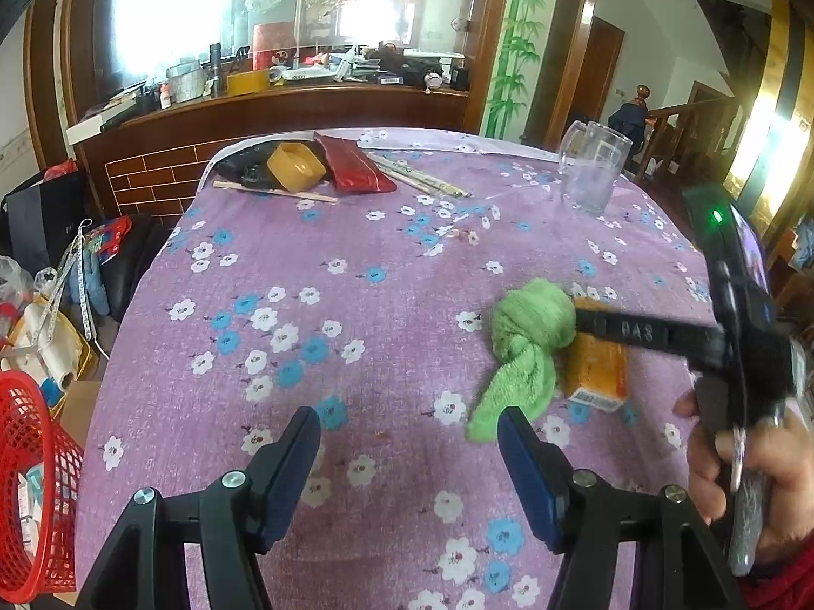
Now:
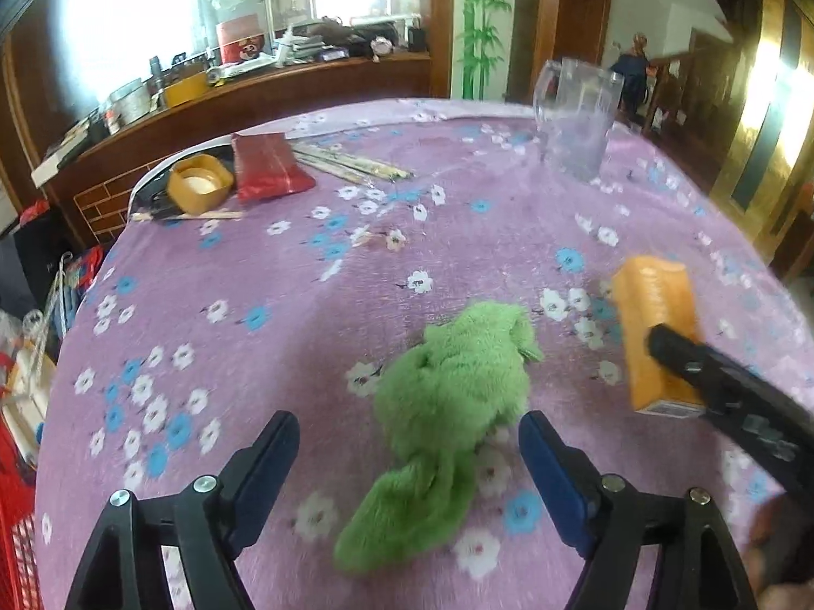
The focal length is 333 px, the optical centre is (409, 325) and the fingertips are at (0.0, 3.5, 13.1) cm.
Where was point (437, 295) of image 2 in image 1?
[507, 277]
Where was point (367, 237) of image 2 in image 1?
[456, 232]
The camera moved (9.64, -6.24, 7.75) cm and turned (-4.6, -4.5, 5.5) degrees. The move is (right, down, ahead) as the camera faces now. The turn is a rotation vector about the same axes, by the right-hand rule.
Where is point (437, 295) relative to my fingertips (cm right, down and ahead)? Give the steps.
In image 1: (507, 277)
Lens distortion: small
Corrected for the turn = (507, 277) rotated by (4.6, 4.5, -5.5) degrees = (531, 237)
Parallax in x = 531 − 437 = 94 px
Pixels from centre = 531 − 409 = 122 px
Depth = (focal length × move right − pixels from centre × move ahead) ÷ parallax = (333 × 9.64 − 122 × 7.75) ÷ 94 = (3210.12 − 945.5) ÷ 94 = 2264.62 ÷ 94 = 24.1 cm
Right of the camera = (x − centre x) × depth ÷ focal length = (437 − 409) × 24.1 ÷ 333 = 2.0 cm
Down from the camera = (y − centre y) × depth ÷ focal length = (295 − 325) × 24.1 ÷ 333 = -2.2 cm
Offset = (right, down, depth) − fingertips = (2.0, -2.2, 24.1) − (0.0, 3.5, 13.1) = (2.0, -5.7, 11.0) cm
Between the fingers? no
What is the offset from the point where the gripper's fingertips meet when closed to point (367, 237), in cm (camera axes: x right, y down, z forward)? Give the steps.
In image 1: (456, 232)
Lens distortion: small
Corrected for the turn = (456, 232) rotated by (4.6, 4.5, -5.5) degrees = (474, 195)
Parallax in x = 474 − 367 = 107 px
Pixels from centre = 474 − 409 = 65 px
Depth = (focal length × move right − pixels from centre × move ahead) ÷ parallax = (333 × 9.64 − 65 × 7.75) ÷ 107 = (3210.12 − 503.75) ÷ 107 = 2706.37 ÷ 107 = 25.3 cm
Right of the camera ≈ -3.4 cm
Down from the camera ≈ -6.9 cm
Offset = (right, down, depth) − fingertips = (-3.4, -6.9, 25.3) − (0.0, 3.5, 13.1) = (-3.4, -10.4, 12.2) cm
Between the fingers? no
